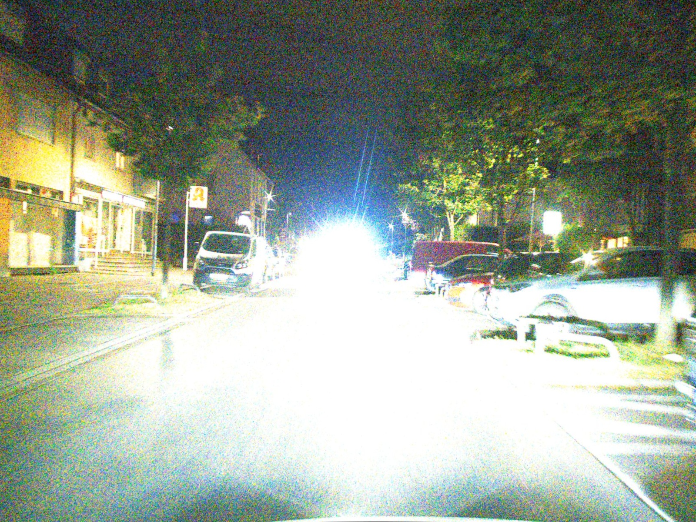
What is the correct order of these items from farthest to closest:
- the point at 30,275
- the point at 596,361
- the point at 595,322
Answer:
the point at 30,275
the point at 595,322
the point at 596,361

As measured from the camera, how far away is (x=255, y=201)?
192 feet

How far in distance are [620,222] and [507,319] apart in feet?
104

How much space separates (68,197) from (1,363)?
2255 centimetres

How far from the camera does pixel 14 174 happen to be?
2486 centimetres

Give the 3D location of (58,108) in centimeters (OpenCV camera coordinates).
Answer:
(-1143, -574, 2813)

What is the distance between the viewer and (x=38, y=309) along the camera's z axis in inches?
577

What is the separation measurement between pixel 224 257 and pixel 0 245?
704cm

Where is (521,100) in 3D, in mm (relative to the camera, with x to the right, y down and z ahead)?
(4432, -3899, 17723)

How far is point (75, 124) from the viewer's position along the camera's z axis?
29.8 m

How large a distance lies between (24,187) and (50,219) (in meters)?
2.71

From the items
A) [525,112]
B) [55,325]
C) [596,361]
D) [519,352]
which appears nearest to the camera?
[596,361]

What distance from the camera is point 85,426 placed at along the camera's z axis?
6.05m

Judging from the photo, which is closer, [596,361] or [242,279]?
[596,361]

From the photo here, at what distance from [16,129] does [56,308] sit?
488 inches

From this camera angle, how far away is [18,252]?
26.2m

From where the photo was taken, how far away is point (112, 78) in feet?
57.6

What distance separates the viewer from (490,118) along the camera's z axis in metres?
20.0

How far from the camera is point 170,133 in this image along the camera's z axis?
17.3 meters

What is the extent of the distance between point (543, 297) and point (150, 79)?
1039 centimetres

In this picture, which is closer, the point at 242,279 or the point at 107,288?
the point at 107,288

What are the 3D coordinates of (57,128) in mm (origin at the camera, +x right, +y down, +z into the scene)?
(-11472, -4981, 28220)

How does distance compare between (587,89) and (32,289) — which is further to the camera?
(32,289)
